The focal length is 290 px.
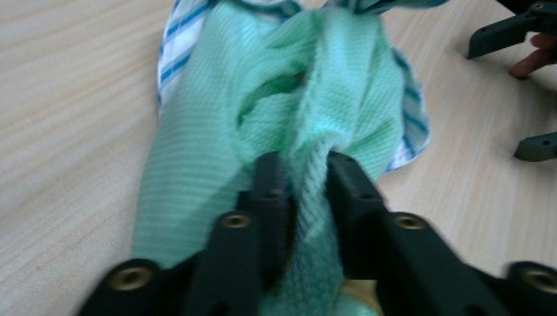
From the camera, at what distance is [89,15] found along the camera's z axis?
0.147 metres

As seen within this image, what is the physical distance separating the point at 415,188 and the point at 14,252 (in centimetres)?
17.5

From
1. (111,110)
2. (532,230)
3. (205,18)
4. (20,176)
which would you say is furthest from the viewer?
(532,230)

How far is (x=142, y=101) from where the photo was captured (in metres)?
0.134

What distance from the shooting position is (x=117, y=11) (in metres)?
0.154

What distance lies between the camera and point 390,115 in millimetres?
131

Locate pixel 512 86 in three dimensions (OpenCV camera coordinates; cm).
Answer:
(19.7, -6.1, 24.4)

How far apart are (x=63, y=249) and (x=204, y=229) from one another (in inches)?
2.07

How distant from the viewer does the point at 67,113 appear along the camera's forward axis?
0.397 ft

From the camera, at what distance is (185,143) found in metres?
0.099

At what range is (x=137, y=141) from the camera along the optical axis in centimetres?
12.4

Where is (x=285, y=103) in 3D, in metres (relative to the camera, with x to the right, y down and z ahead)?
(0.003, -0.022, 0.119)

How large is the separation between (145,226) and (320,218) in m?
0.055

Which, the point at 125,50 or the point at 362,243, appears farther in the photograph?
the point at 125,50

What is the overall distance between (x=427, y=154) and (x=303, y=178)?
0.118 metres

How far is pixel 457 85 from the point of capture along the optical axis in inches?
8.65

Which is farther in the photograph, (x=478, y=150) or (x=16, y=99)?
(x=478, y=150)

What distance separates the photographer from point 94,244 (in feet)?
0.336

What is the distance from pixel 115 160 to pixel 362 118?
105mm

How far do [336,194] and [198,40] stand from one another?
103mm

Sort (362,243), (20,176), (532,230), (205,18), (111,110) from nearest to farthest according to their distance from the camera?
(362,243) < (20,176) < (111,110) < (205,18) < (532,230)

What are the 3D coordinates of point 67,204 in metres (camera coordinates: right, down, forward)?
(-0.077, 0.017, 0.106)
